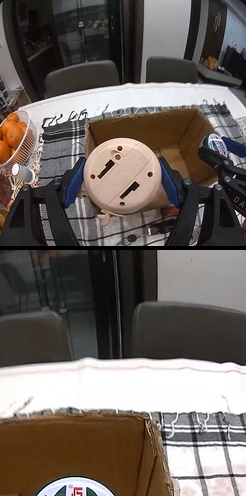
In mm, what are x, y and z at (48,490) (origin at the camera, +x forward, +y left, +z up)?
(99, 34, -54)

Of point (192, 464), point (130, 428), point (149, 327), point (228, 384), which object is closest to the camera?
point (130, 428)

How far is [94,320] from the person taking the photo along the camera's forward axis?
1.51 metres

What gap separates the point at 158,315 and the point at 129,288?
2.914 ft

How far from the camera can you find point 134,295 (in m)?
1.44

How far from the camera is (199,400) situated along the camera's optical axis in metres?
0.45

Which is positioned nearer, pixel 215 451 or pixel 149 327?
pixel 215 451

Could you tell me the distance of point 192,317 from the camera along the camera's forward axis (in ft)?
2.01

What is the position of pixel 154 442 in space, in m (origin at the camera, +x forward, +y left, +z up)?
(0.184, -0.026, -0.053)

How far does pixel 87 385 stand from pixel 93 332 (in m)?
1.13

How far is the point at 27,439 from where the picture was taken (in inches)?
7.97

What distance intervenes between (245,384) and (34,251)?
1.25 meters

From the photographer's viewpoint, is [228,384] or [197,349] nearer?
[228,384]

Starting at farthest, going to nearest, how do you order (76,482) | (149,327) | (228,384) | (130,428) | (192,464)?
1. (149,327)
2. (228,384)
3. (192,464)
4. (130,428)
5. (76,482)

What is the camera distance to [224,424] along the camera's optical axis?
1.320 feet

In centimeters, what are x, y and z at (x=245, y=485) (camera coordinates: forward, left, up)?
(30.1, -19.2, -14.8)

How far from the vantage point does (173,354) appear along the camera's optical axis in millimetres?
609

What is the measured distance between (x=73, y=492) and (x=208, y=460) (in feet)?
0.96

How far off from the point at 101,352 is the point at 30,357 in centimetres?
106.8

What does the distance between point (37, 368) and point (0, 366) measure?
0.11 m

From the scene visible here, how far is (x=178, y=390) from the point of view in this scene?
1.567 feet

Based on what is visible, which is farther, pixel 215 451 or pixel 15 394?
pixel 15 394

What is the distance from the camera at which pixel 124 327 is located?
1.55m
